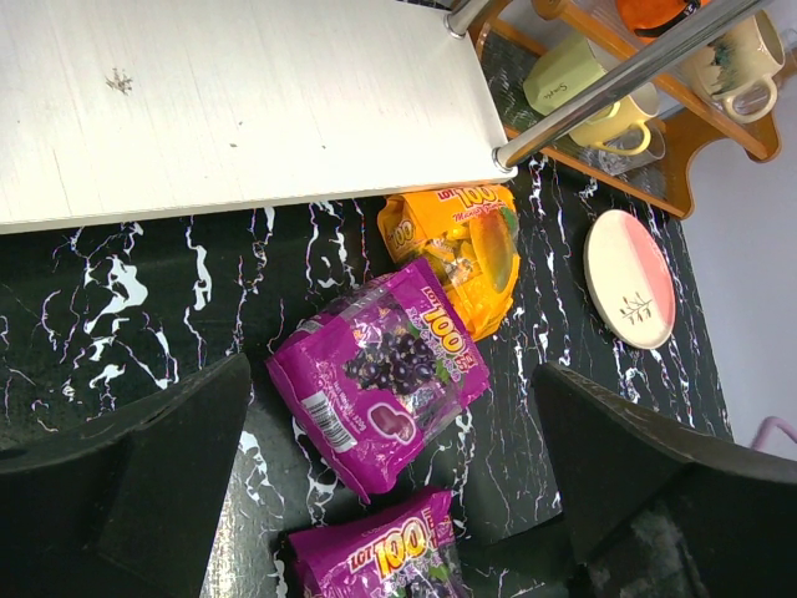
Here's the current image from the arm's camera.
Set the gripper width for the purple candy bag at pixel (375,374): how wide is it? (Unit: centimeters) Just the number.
15.8
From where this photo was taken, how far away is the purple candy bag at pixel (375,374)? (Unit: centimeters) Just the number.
36.9
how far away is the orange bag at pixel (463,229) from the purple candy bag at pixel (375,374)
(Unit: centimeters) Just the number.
16.3
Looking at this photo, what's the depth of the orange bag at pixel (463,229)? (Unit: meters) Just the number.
0.446
